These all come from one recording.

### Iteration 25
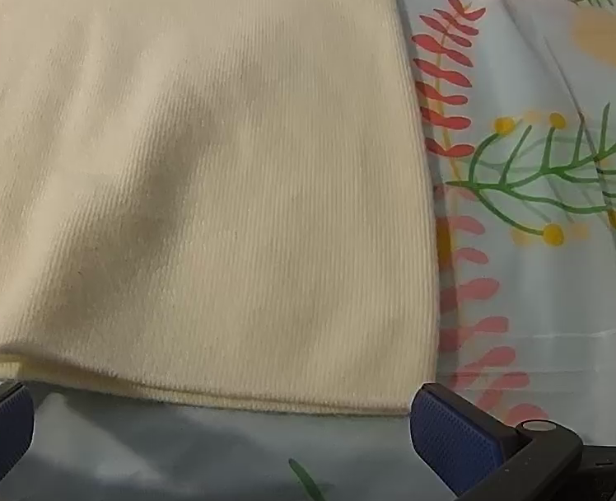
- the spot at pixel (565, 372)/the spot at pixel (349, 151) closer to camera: the spot at pixel (565, 372)
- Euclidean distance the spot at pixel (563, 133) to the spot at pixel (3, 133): 269 mm
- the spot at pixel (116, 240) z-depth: 228 mm

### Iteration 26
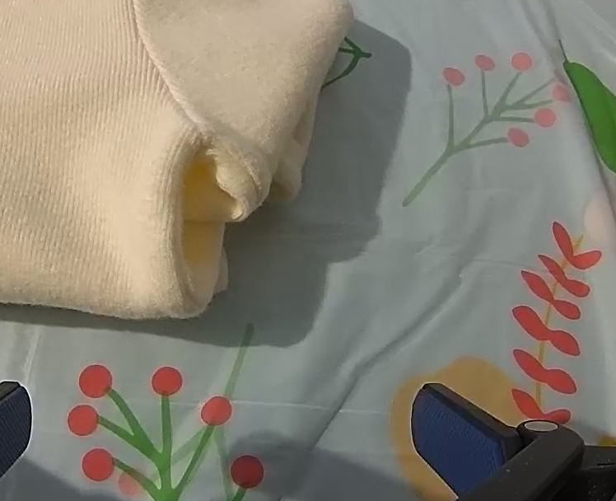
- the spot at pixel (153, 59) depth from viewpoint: 226 mm
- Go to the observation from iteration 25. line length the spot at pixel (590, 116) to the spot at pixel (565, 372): 146 mm
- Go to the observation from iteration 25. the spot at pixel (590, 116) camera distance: 299 mm
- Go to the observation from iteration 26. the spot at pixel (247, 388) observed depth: 216 mm
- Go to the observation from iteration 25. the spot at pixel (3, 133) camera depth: 259 mm
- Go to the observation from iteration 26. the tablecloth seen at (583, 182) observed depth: 281 mm
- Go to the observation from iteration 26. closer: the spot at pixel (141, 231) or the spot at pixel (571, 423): the spot at pixel (141, 231)
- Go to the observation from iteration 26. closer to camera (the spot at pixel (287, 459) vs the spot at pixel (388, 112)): the spot at pixel (287, 459)
